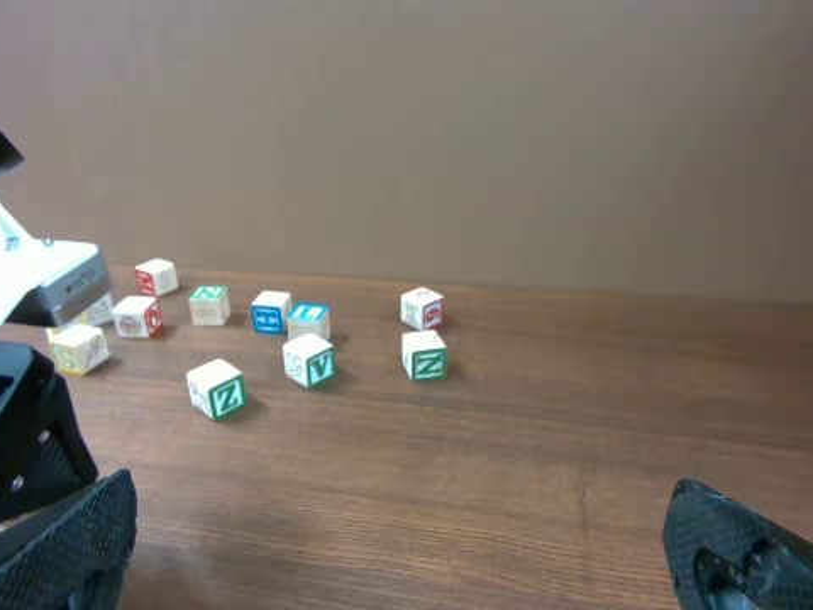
Is the pale cube at [215, 380]'s width under 2.8 cm? Write 1 for yes and 0 for no.
Answer: 0
Distance of the top block at [419, 304] relative to the pale cube at [215, 380]?
Answer: about 20.3 cm
